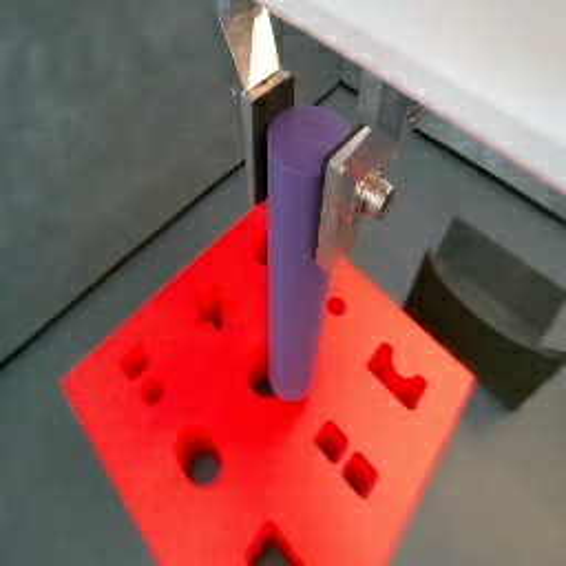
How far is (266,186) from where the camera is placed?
153 mm

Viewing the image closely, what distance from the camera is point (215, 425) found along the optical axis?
0.827ft

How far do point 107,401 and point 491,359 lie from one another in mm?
322

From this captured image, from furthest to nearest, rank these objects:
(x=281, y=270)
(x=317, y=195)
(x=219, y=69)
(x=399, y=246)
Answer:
1. (x=219, y=69)
2. (x=399, y=246)
3. (x=281, y=270)
4. (x=317, y=195)

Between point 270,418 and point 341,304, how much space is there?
103 millimetres

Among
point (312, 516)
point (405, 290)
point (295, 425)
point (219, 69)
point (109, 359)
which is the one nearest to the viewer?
point (312, 516)

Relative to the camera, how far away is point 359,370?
0.276 m

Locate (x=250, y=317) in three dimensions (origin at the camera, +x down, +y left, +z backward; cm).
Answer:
(2.0, 2.2, -29.7)

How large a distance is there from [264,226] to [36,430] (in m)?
0.245

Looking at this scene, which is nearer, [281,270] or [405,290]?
[281,270]

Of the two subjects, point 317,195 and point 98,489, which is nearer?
point 317,195

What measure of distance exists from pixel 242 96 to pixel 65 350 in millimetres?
296

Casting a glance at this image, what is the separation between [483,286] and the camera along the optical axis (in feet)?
1.220

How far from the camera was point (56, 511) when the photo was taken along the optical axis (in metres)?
0.268

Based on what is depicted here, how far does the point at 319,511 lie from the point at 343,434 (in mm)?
45

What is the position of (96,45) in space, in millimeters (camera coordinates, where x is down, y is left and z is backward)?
(-190, 189, -360)

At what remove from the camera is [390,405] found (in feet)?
0.864

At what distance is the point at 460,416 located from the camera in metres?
0.312

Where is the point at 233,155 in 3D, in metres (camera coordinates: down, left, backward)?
(-0.130, 0.057, -0.461)

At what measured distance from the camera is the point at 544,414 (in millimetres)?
314

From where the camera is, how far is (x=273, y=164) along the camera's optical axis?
13.2 centimetres

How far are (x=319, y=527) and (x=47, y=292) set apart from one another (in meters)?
0.301

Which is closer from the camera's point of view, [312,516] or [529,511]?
[312,516]
